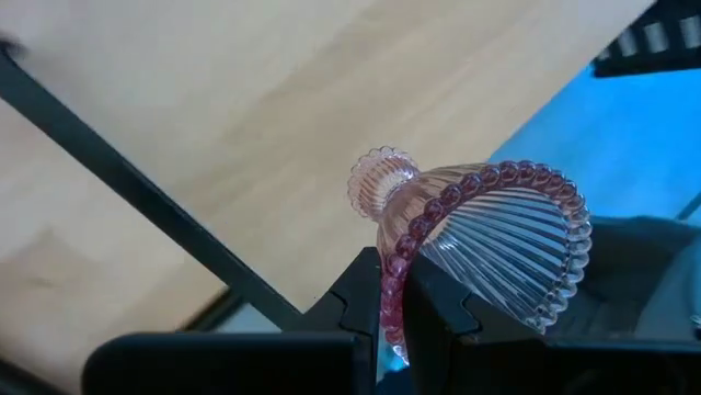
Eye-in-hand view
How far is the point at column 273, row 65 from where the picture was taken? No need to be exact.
18 cm
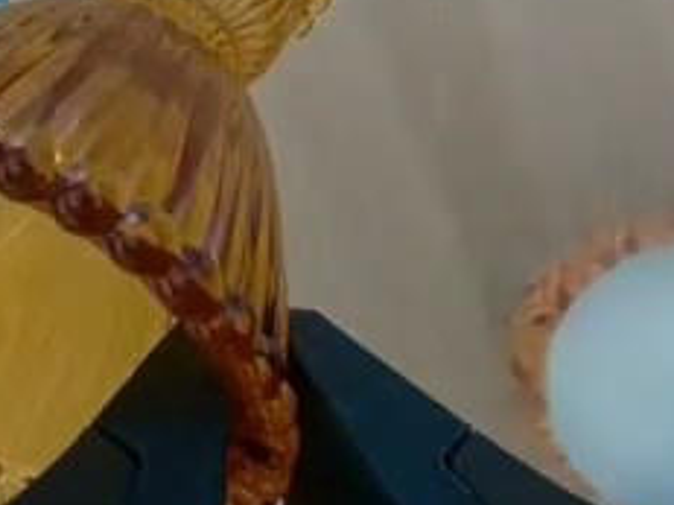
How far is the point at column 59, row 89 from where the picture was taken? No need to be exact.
9 cm
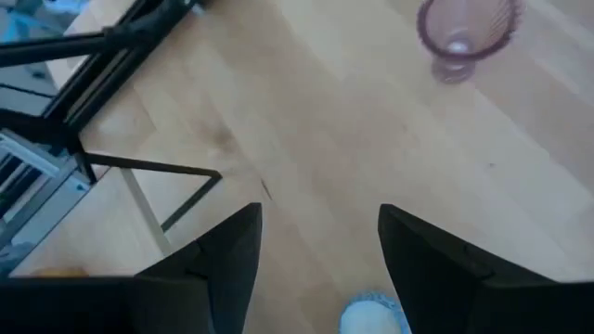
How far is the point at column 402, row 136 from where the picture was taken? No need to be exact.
31 cm
